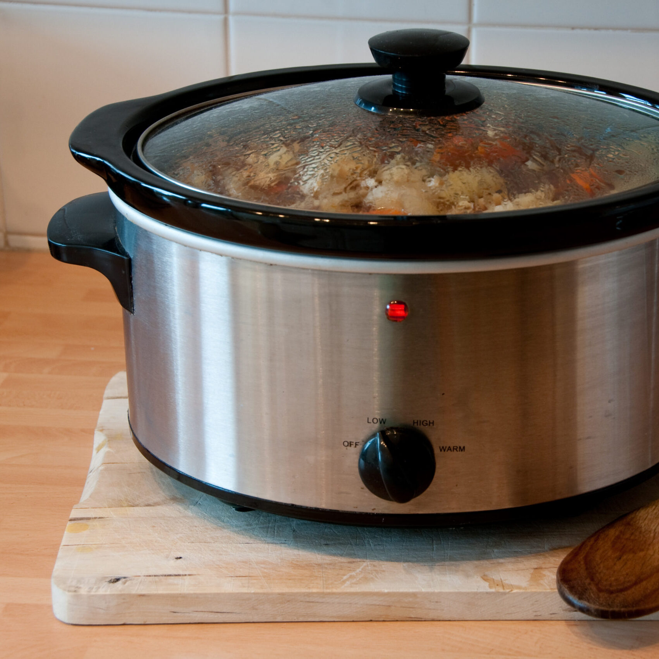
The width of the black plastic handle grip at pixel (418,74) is 6.8 centimetres.
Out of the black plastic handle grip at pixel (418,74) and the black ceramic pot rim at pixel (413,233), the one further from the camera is the black plastic handle grip.
